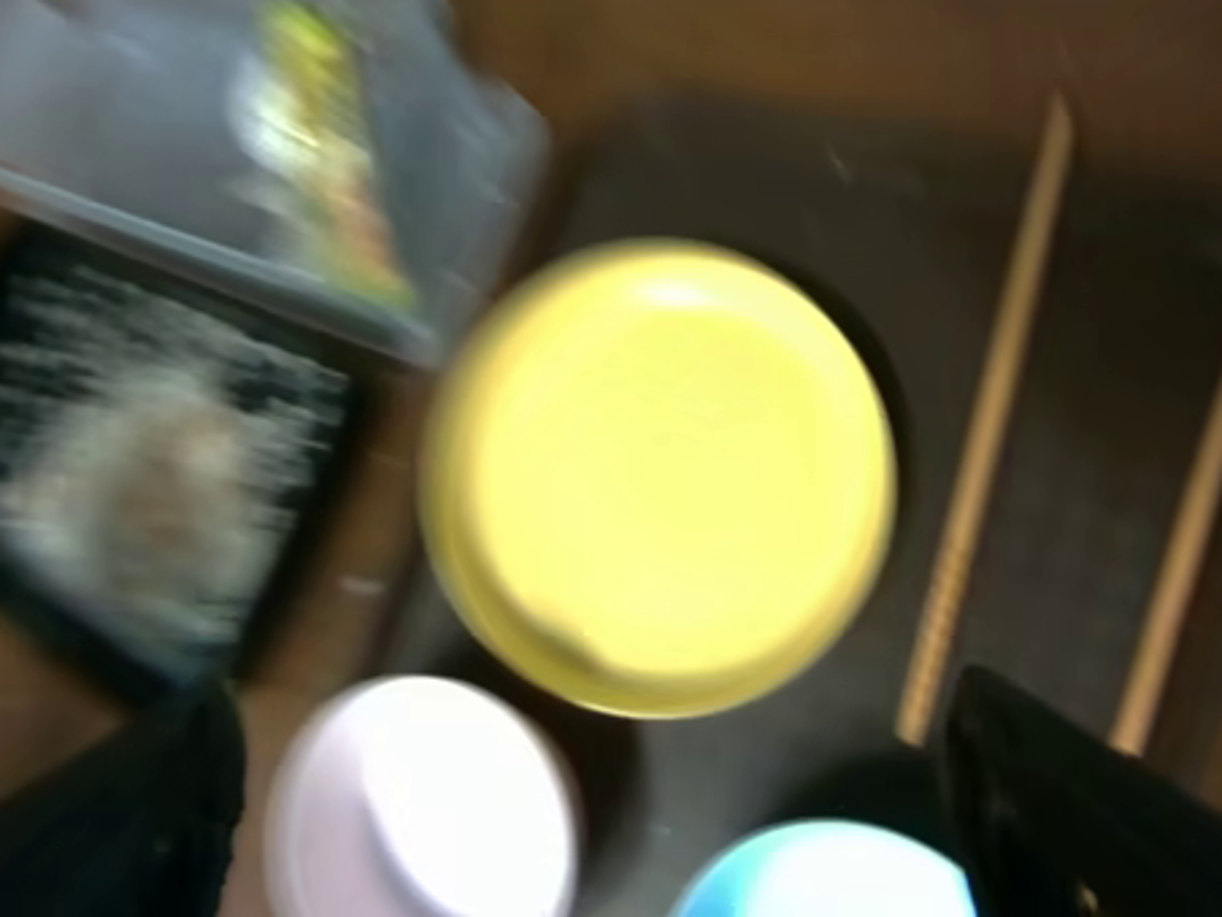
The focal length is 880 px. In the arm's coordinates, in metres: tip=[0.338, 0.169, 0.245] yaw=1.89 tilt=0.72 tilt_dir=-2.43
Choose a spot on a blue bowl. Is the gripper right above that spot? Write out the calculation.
Blue bowl: at (820, 866)
Spot straight below the gripper: (788, 670)
Offset right in the picture ≈ 0.007 m
Offset up in the picture ≈ -0.064 m
Picture right, in the arm's axes = (cos(yaw), sin(yaw)) = (cos(1.89), sin(1.89)) = (-0.314, 0.949)
Picture up, in the arm's axes = (-sin(yaw), cos(yaw)) = (-0.949, -0.314)
Move = offset right × picture right + offset up × picture up = 0.007 × (-0.314, 0.949) + (-0.064) × (-0.949, -0.314) = (0.059, 0.027) m
New position = tip + move = (0.338, 0.169) + (0.059, 0.027) = (0.397, 0.196) m
Length of the move = √(0.059² + 0.027²) = 0.065 m
Lined up (within 0.02 m)? 0.065 ≥ 0.02, so no
